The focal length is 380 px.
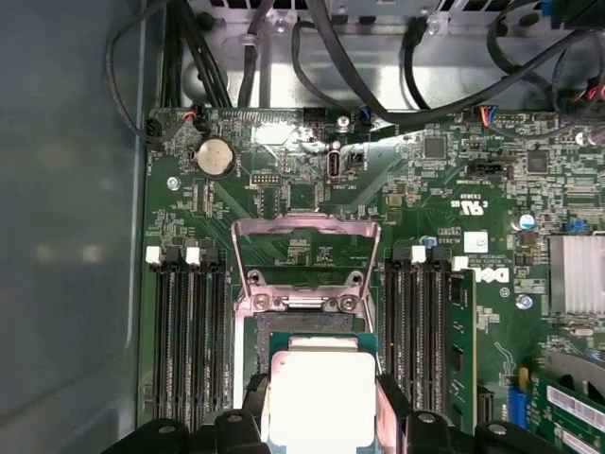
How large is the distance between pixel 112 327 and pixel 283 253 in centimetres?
9.3

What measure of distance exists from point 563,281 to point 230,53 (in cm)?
23.2

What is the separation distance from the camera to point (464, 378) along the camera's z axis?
0.179 m

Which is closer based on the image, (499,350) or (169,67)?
(499,350)

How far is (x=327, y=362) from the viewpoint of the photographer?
15.0cm

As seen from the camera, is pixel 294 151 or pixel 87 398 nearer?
pixel 87 398

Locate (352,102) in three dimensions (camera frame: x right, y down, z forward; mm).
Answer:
(31, -78, 226)

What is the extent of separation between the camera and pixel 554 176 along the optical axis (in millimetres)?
210

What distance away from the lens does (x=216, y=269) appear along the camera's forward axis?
0.645 feet

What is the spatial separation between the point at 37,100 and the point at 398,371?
203 millimetres

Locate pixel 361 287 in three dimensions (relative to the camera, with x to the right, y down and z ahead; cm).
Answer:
(3.3, 3.0, 20.5)

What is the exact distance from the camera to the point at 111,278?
18.1 centimetres

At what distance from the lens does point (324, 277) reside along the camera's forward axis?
8.14 inches

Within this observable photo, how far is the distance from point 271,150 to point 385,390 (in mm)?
137

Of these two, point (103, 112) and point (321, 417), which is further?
point (103, 112)

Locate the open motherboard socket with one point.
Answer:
(307, 333)

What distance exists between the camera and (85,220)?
160mm

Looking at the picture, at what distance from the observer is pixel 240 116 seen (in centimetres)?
21.3

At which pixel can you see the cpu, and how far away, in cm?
(321, 398), 15.0 cm
